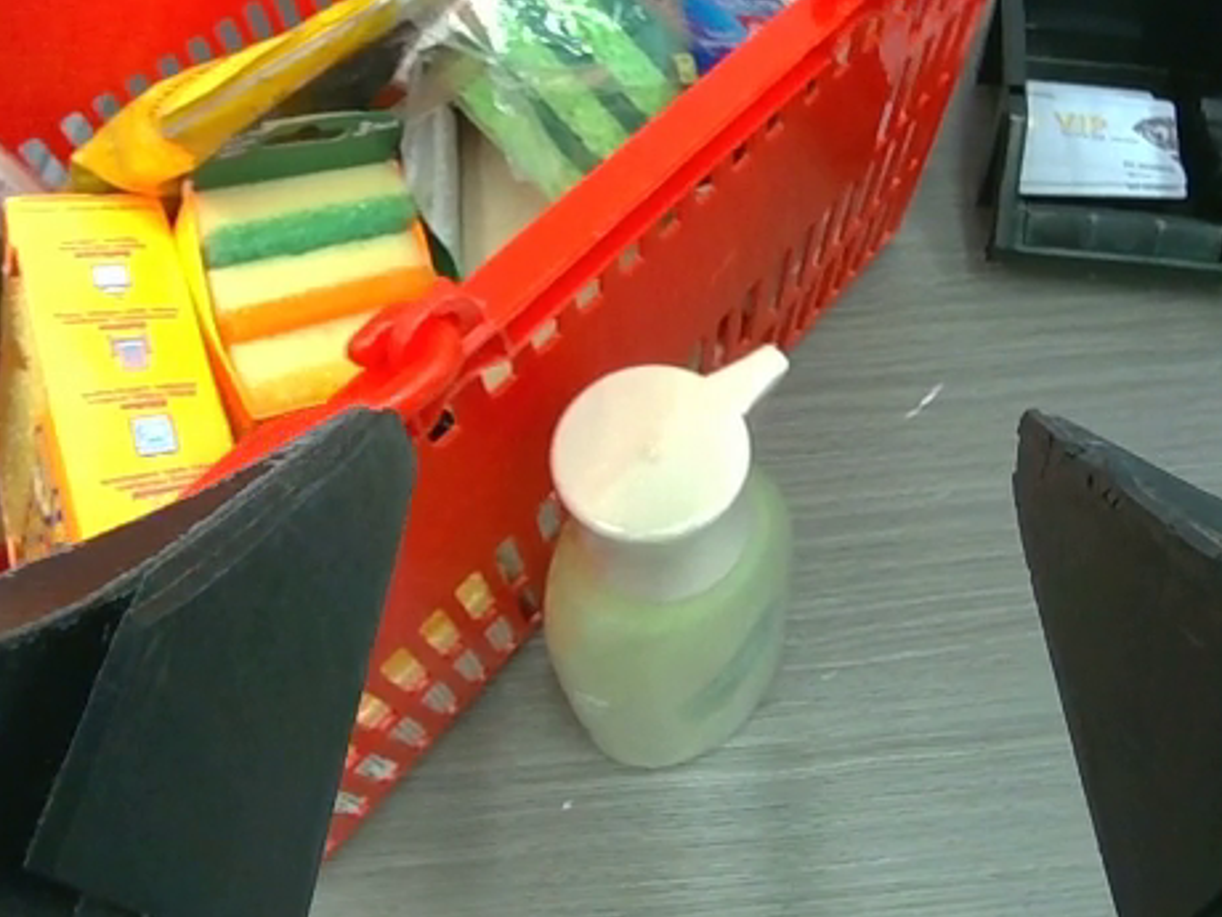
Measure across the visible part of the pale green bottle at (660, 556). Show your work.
True size ≈ 6.8 cm
Edge pixels: (556, 556), (790, 556)
Size in the image = 790 - 556 = 234 px
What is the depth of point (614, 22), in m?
0.29
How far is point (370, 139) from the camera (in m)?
0.34
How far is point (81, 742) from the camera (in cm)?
7.4
